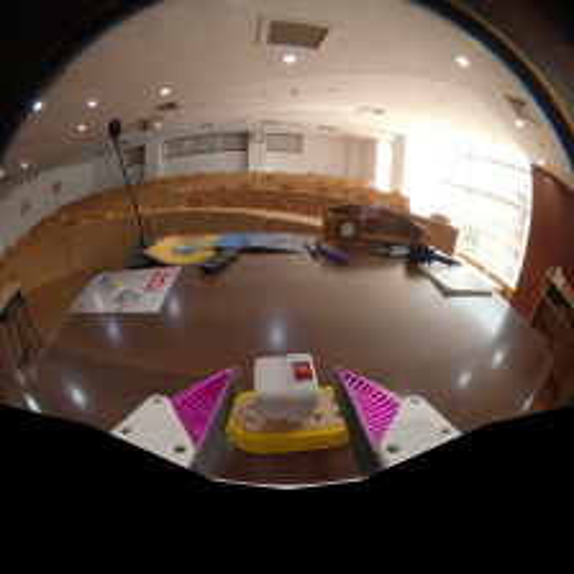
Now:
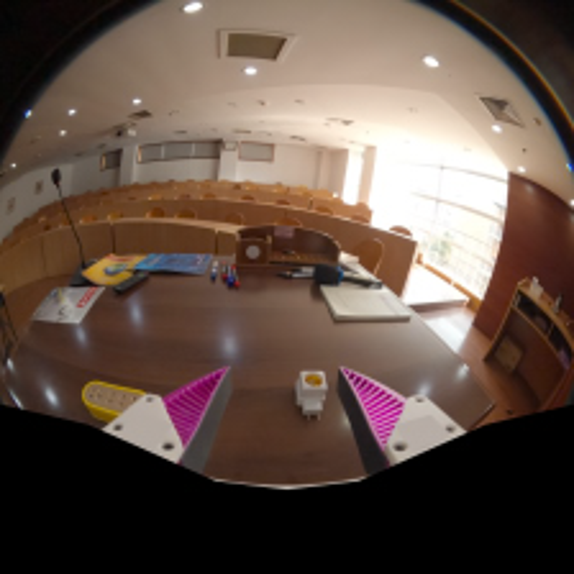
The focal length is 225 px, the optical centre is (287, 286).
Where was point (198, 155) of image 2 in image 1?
[225, 147]
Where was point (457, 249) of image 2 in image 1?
[489, 238]
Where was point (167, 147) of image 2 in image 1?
[193, 141]
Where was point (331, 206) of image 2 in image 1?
[369, 194]
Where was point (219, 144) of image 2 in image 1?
[246, 137]
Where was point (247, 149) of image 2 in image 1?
[274, 141]
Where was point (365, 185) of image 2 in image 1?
[396, 174]
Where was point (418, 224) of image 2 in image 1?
[452, 212]
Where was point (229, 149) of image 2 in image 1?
[257, 141]
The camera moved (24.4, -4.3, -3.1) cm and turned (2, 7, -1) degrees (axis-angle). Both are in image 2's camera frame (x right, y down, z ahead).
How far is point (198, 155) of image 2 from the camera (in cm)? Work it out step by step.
In image 1: (225, 147)
Lens distortion: too large to triangulate
Depth ≈ 604.7 cm
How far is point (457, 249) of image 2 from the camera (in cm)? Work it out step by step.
In image 1: (489, 238)
Lens distortion: too large to triangulate
Depth ≈ 351.8 cm
